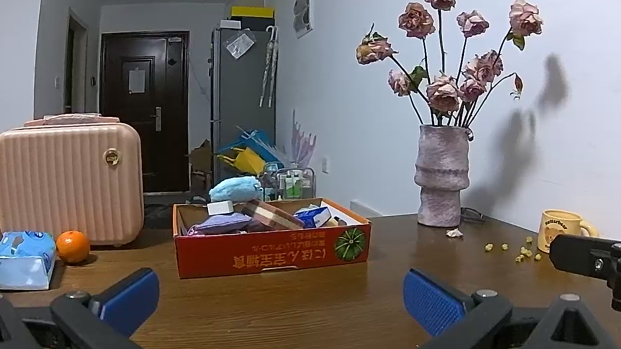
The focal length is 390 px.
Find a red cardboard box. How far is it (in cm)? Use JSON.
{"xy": [340, 245], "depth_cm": 64.0}
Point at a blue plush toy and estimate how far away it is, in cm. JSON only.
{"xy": [239, 189], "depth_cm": 64.0}
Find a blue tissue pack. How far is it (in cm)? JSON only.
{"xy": [23, 261], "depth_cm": 46.9}
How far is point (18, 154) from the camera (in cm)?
60.3
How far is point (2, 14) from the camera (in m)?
2.22
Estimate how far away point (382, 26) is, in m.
1.52
